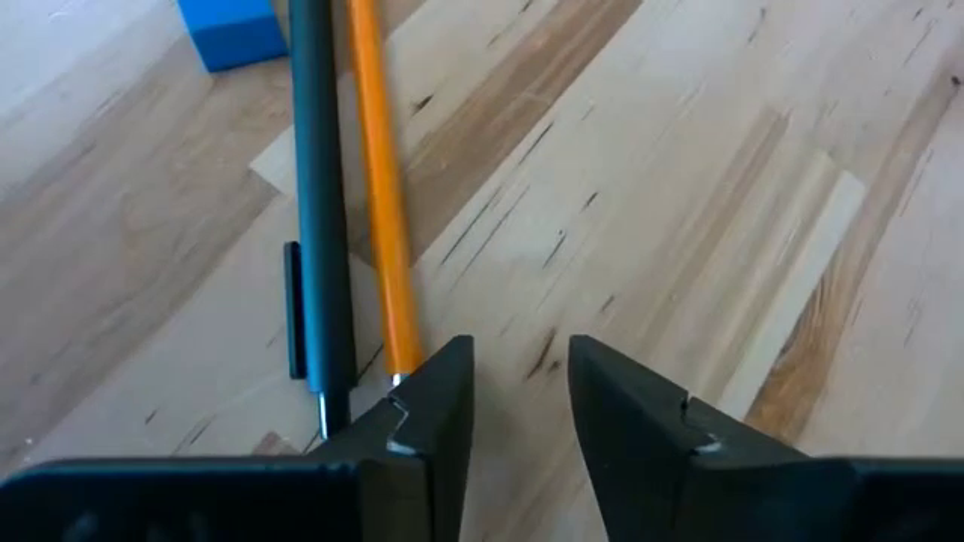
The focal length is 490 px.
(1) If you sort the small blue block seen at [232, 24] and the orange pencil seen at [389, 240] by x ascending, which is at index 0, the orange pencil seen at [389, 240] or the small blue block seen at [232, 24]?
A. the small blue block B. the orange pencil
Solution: A. the small blue block
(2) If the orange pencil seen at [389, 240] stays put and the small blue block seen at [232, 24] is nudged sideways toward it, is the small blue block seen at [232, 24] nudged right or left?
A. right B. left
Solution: A. right
